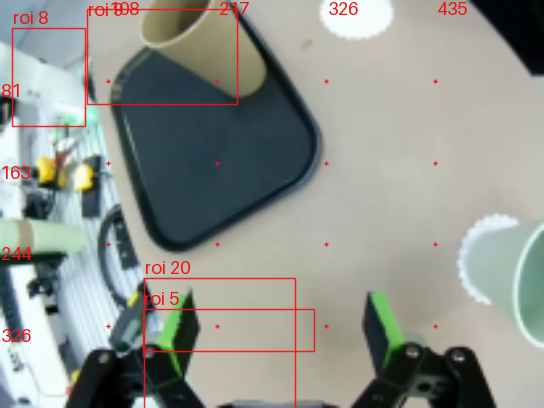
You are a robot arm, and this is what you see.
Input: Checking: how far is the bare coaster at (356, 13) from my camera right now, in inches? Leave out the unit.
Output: 13.2
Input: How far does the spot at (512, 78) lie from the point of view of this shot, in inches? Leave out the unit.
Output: 10.5
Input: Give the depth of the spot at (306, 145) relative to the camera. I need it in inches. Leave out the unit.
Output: 13.5
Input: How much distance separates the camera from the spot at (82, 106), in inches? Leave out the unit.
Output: 26.0
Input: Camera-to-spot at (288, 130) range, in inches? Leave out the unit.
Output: 13.8
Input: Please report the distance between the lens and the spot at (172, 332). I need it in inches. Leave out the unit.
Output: 4.3
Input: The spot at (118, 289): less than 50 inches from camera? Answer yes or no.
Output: yes
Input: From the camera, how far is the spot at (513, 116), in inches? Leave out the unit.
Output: 10.6
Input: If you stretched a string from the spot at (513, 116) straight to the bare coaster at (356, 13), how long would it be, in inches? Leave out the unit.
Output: 9.3
